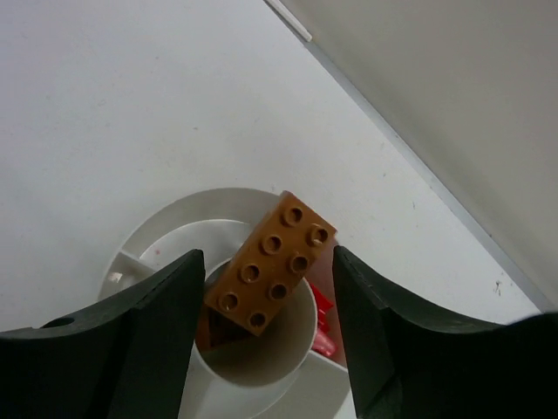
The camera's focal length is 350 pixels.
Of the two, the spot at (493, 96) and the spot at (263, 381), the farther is the spot at (493, 96).
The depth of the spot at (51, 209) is 25 cm.
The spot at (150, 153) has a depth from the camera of 29 cm.
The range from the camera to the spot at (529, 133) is 32 cm.
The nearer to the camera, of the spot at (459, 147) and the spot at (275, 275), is the spot at (275, 275).
